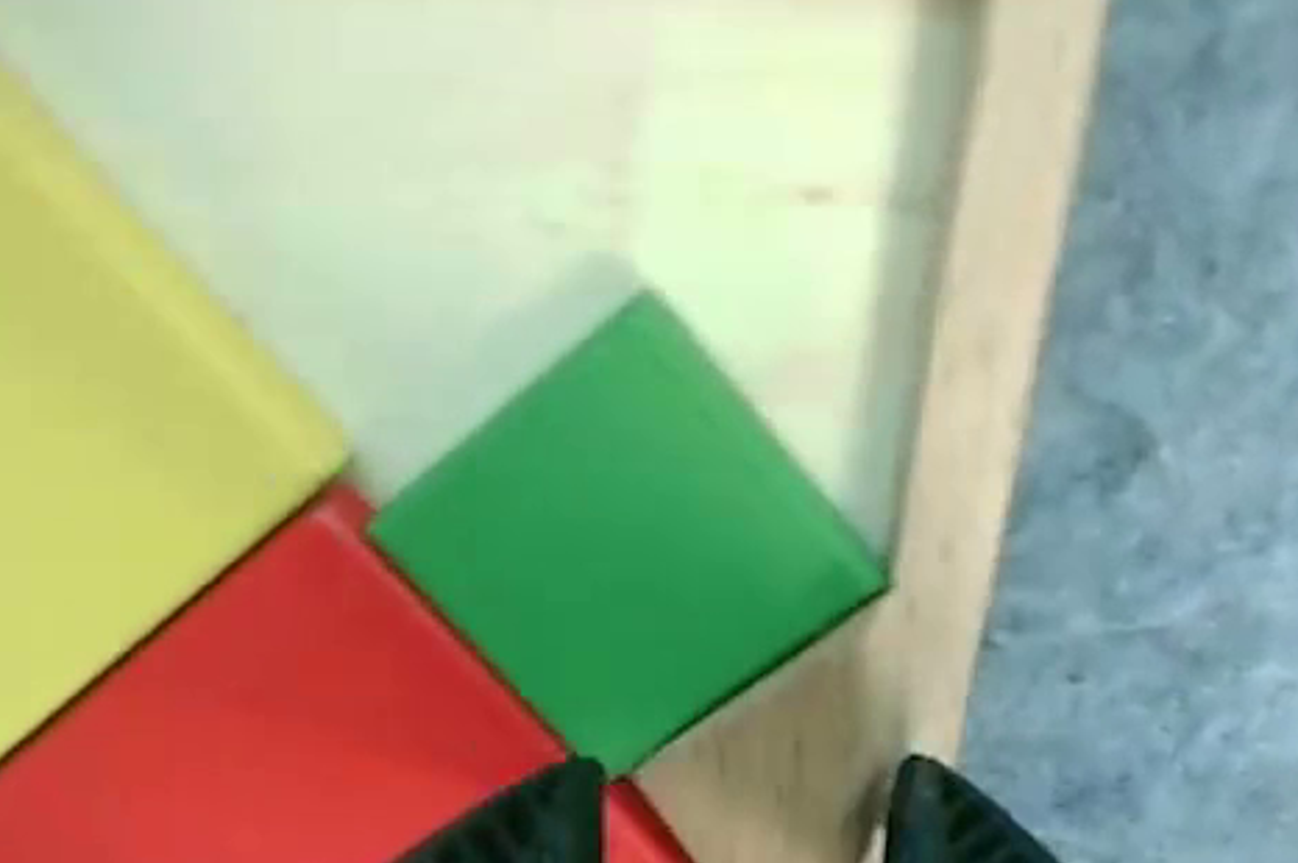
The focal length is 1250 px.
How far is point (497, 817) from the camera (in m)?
0.110
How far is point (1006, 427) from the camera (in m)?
0.112
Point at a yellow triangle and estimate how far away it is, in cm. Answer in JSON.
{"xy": [15, 424], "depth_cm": 11.5}
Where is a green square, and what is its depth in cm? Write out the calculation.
Pixel: (625, 530)
Edge pixels: (504, 404), (743, 687)
Size in pixels = √((743 - 504)² + (687 - 404)²) = 370 px
True size ≈ 3.5 cm
Depth = focal length × true size / size in pixels = 1250 × 3.5 / 370 = 11.8 cm
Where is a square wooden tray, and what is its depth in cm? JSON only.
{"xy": [1023, 313], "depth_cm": 10.9}
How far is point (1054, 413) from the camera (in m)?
0.120
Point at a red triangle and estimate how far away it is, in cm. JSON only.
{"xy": [293, 730], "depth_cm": 12.6}
